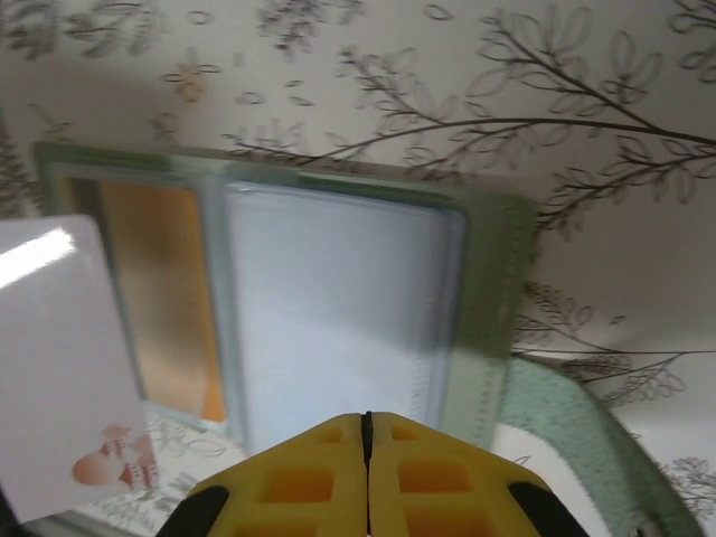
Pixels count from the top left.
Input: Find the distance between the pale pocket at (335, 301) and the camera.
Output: Approx. 0.125 m
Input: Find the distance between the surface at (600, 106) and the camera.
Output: Approx. 0.086 m
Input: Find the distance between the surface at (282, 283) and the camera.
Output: Approx. 0.130 m
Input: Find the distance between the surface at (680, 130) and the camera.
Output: Approx. 0.082 m
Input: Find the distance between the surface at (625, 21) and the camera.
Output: Approx. 0.079 m
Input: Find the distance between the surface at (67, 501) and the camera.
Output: Approx. 0.117 m
